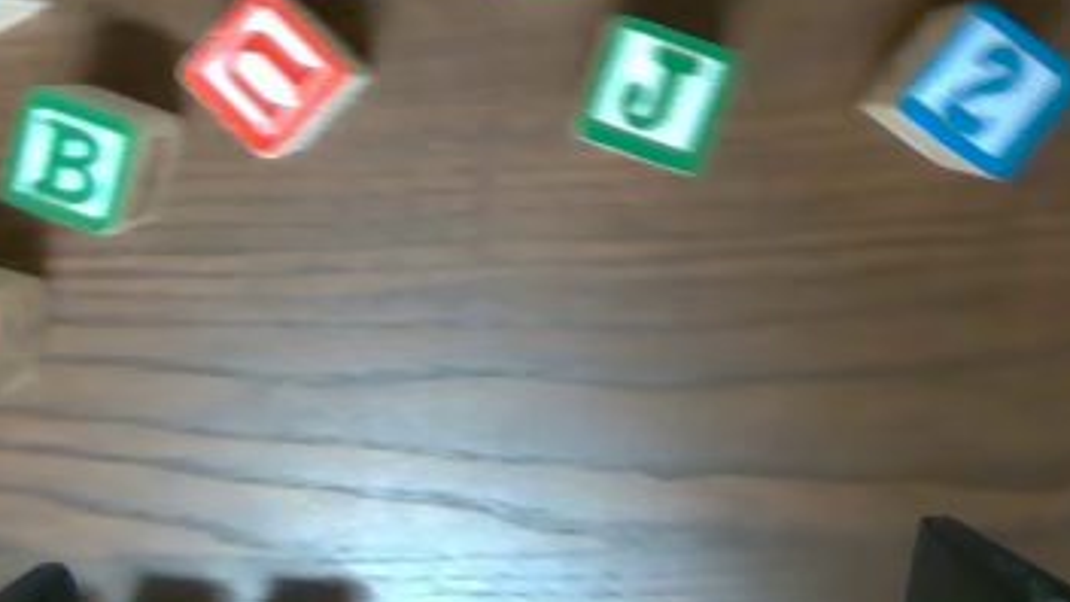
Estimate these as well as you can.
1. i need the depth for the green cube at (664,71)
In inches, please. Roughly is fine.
9in
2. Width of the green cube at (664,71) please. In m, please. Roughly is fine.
0.03m
